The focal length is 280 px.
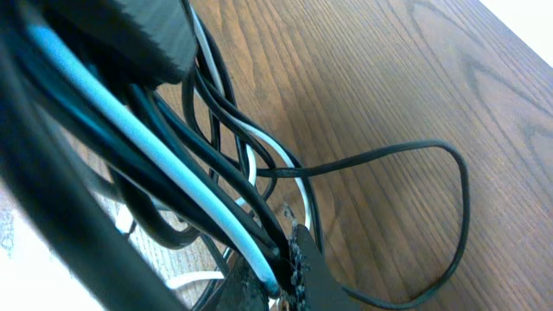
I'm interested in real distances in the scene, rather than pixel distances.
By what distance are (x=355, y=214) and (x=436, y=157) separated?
10.0 centimetres

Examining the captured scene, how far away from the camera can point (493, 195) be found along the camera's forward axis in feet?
0.791

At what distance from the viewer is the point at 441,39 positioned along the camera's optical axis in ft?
1.071

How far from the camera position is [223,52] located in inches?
10.85

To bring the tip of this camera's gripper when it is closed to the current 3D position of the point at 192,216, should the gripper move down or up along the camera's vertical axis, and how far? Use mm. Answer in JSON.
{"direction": "up", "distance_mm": 21}

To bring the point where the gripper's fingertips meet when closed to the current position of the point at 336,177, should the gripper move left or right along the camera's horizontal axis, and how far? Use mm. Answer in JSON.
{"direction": "right", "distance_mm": 52}

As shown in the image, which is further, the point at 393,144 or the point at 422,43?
the point at 422,43

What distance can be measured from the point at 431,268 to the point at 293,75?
0.659 ft

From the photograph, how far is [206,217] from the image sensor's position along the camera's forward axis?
0.208ft

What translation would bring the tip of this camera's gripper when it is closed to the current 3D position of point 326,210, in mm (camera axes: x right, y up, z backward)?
(41, -9, -122)

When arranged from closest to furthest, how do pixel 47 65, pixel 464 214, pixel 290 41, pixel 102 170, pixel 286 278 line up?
1. pixel 47 65
2. pixel 286 278
3. pixel 102 170
4. pixel 464 214
5. pixel 290 41

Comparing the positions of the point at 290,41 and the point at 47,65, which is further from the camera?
the point at 290,41

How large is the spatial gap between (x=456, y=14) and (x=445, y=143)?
204 mm

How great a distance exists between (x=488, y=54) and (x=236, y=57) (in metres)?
0.293

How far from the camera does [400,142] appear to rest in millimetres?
254

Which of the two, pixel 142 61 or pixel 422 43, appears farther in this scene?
pixel 422 43

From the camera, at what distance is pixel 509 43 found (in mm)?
339

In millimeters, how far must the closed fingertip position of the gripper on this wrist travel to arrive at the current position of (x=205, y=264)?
114

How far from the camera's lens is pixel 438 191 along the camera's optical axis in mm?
237

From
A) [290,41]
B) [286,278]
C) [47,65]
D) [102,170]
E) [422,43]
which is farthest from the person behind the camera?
[422,43]

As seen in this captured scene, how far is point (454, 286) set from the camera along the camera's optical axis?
0.203 metres

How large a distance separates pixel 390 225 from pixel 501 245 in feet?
0.303

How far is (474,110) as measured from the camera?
28.3 centimetres

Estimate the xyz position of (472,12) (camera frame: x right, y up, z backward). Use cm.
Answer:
(25.6, 18.2, -35.8)

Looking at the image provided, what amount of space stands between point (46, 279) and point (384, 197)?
0.244 metres

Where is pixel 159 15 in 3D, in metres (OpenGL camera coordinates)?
(-0.019, 0.023, -0.047)

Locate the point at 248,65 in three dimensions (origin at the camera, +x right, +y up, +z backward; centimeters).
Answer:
(-2.5, 8.6, -27.2)
